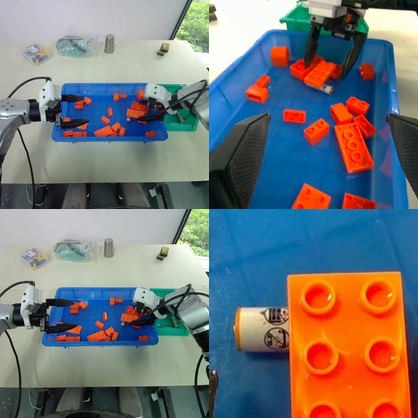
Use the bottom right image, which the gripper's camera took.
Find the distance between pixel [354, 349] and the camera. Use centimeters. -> 9.7
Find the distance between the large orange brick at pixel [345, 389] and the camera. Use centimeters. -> 9.4
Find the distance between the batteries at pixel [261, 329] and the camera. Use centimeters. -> 11.2
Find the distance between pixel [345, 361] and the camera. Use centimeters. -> 9.6
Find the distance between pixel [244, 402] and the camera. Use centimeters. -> 11.7
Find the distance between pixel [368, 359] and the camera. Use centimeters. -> 9.5
